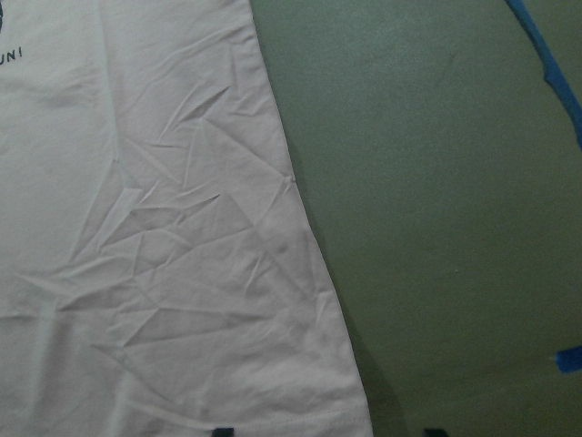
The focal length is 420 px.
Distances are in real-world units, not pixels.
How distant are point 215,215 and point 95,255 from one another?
0.085 metres

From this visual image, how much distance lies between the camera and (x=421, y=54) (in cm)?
25.7

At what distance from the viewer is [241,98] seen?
278 mm

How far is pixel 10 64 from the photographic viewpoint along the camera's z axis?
1.094 feet

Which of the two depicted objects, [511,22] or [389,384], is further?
[511,22]

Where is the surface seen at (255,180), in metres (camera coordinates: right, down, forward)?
(-0.022, -0.023, 0.261)

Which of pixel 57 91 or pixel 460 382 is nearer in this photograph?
pixel 460 382

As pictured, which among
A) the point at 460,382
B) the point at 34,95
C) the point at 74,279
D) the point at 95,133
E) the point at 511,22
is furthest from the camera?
the point at 34,95

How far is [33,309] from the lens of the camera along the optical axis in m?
0.275

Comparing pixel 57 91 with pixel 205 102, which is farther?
pixel 57 91

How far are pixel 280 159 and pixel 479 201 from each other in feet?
0.383

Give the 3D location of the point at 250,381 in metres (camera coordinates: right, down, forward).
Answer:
(-0.023, 0.091, 0.232)

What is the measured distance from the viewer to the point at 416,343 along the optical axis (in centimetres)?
21.8

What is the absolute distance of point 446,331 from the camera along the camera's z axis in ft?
0.710

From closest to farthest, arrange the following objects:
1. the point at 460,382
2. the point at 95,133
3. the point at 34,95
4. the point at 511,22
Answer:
the point at 460,382 < the point at 511,22 < the point at 95,133 < the point at 34,95

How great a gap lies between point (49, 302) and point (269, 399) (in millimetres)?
159

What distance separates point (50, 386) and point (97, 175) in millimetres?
138

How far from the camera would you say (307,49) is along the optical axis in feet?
0.905

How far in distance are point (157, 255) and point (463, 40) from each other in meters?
0.229

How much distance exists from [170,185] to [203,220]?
3.5 cm

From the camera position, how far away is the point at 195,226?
26.3 cm

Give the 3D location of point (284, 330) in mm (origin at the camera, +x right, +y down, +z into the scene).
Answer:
(-4, 63, 235)

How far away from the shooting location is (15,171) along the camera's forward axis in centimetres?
30.6
